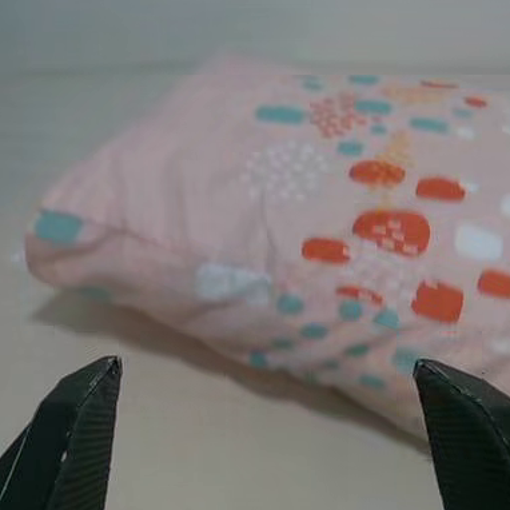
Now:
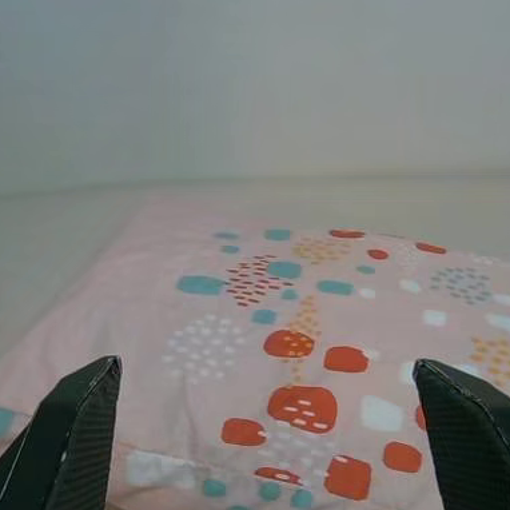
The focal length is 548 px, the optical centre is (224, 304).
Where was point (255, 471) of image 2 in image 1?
[336, 289]
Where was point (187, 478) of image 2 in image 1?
[261, 294]
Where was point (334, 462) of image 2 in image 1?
[423, 285]
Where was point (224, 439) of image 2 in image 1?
[305, 256]
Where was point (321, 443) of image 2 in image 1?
[409, 266]
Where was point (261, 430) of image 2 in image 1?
[344, 250]
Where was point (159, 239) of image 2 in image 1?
[235, 76]
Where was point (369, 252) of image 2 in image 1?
[465, 100]
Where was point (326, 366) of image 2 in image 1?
[418, 194]
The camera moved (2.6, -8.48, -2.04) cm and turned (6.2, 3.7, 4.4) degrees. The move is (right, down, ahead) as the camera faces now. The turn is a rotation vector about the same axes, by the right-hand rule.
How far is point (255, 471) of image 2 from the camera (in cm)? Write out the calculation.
In image 1: (336, 289)
Lens distortion: small
With the camera's turn undone = (336, 289) rotated by (-6.2, -3.7, -4.4) degrees = (301, 341)
Disparity in y = 341 - 471 = -130 px
Pixels from centre = 341 - 304 = 37 px
Depth = (focal length * move down - pixels from centre * move ahead) / disparity = (548 * (-8.48) - 37 * (-2.04)) / (-130) = (-4647.04 - (-75.48)) / (-130) = -4571.56 / (-130) = 35.2 cm
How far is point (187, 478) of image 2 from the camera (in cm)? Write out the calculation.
In image 1: (261, 294)
Lens distortion: small
With the camera's turn undone = (261, 294) rotated by (-6.2, -3.7, -4.4) degrees = (227, 352)
Disparity in y = 352 - 478 = -126 px
Pixels from centre = 352 - 304 = 48 px
Depth = (focal length * move down - pixels from centre * move ahead) / disparity = (548 * (-8.48) - 48 * (-2.04)) / (-126) = (-4647.04 - (-97.92)) / (-126) = -4549.12 / (-126) = 36.1 cm
